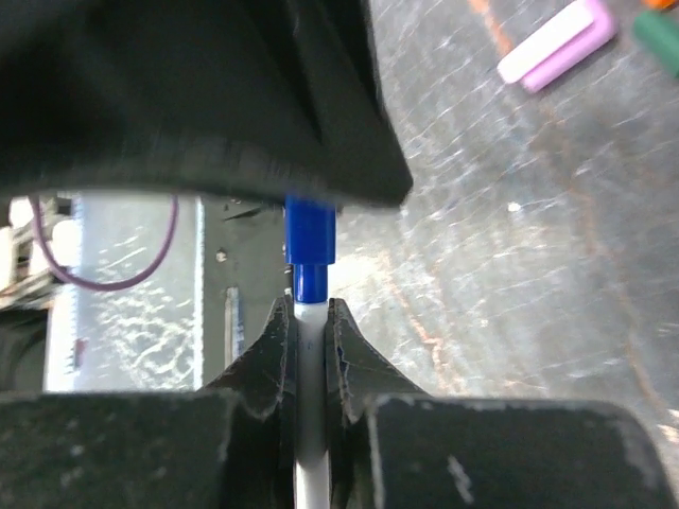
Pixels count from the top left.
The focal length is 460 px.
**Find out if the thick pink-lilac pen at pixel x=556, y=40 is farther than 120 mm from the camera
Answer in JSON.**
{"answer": true}

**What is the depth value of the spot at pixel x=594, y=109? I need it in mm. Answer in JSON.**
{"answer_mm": 207}

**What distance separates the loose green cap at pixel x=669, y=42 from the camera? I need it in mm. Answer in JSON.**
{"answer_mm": 184}

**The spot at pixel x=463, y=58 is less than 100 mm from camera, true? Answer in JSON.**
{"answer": false}

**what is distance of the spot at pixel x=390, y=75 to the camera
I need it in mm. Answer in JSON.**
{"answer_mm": 289}

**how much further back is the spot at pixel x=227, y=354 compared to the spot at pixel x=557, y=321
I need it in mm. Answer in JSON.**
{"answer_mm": 162}

